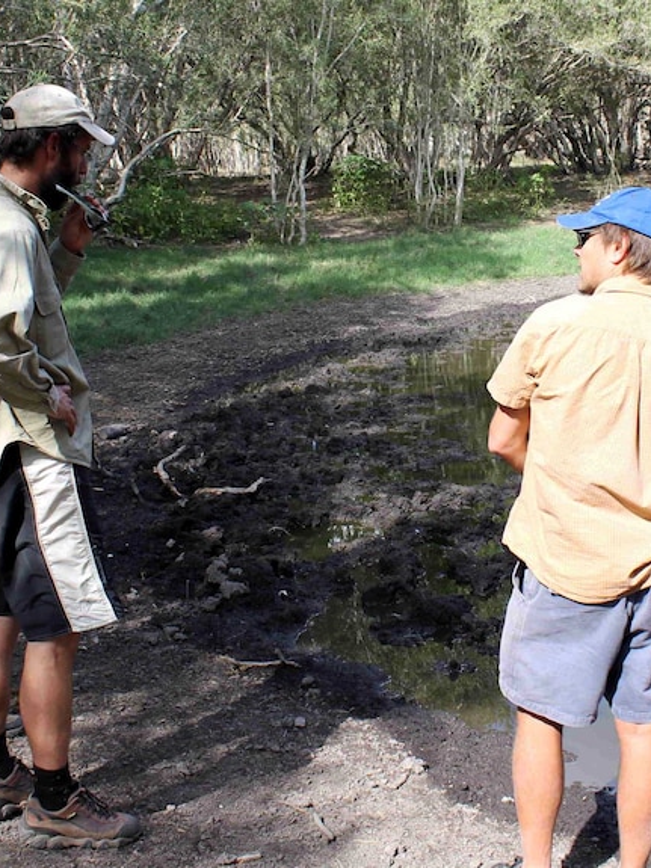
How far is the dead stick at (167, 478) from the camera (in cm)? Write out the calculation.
Opposite edges: (178, 448), (179, 500)
Physical size ≈ 34.2 cm
Apparent size = √((179 - 178)² + (500 - 448)²) = 52 px
Focal length ≈ 1130 px
Distance from the camera = focal length · physical size / apparent size = 1130 · 34.2 / 52 = 743.2 cm
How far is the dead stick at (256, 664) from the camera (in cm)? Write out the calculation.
Opposite edges: (227, 662), (294, 660)
Physical size ≈ 28.6 cm
Apparent size = √((294 - 227)² + (662 - 660)²) = 67 px
Distance from the camera = focal length · physical size / apparent size = 1130 · 28.6 / 67 = 482.4 cm
